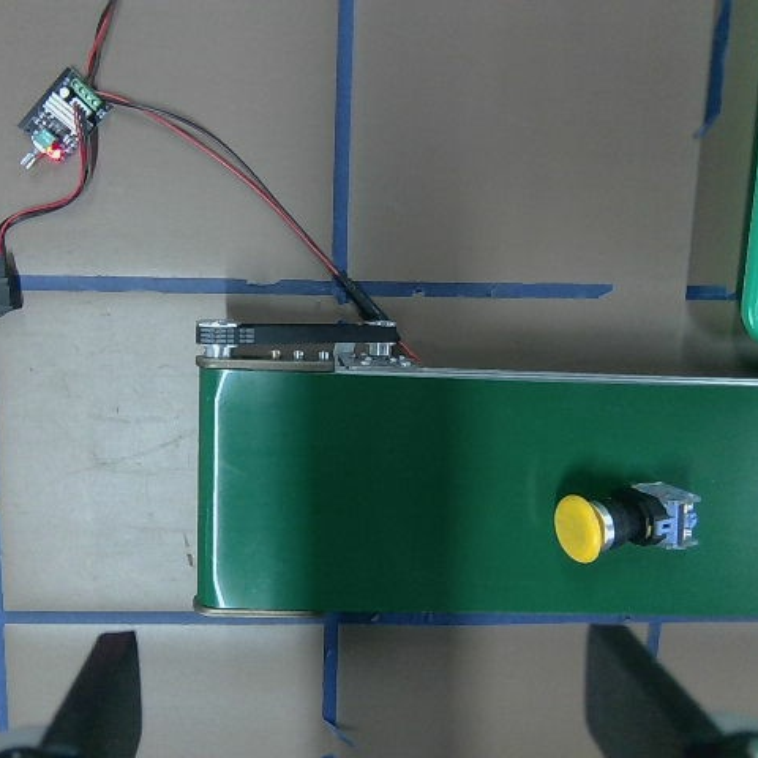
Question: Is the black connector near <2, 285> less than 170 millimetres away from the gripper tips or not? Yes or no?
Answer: no

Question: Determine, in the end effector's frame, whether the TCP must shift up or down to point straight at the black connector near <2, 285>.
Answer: up

